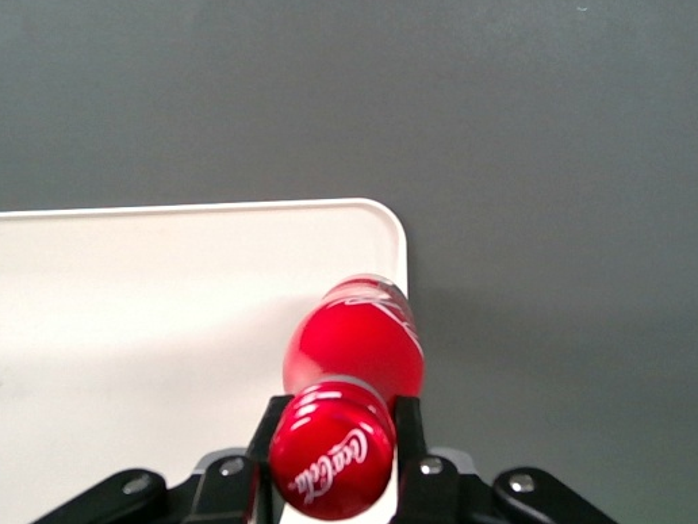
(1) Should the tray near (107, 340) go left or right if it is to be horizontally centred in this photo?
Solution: Right.
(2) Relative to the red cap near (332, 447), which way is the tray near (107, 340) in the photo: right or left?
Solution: Left.
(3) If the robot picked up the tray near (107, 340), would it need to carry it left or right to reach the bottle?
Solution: Right.
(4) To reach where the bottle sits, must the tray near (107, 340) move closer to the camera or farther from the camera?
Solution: Closer.
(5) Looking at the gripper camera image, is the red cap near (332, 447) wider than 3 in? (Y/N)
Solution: N.
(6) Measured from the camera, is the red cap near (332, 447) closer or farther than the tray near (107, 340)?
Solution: Closer.
